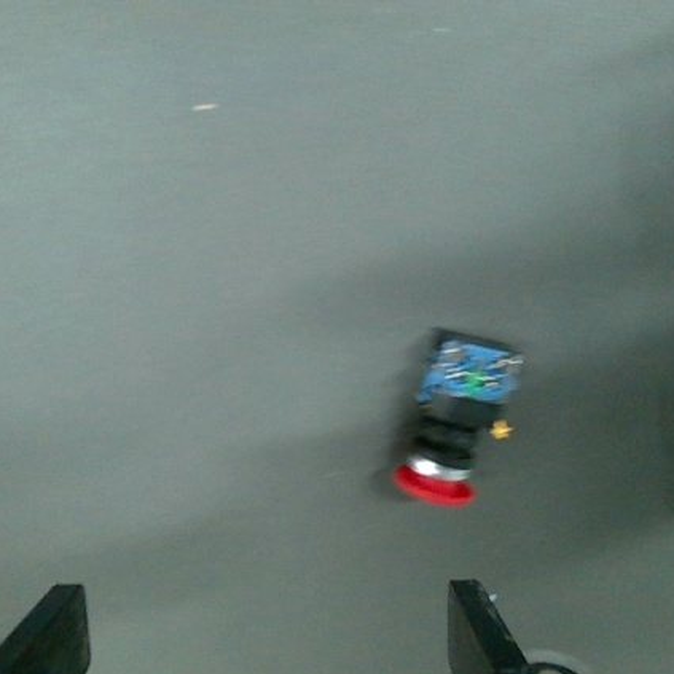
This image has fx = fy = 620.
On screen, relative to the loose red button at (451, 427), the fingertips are lower.
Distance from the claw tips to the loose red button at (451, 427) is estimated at 5.8 inches.
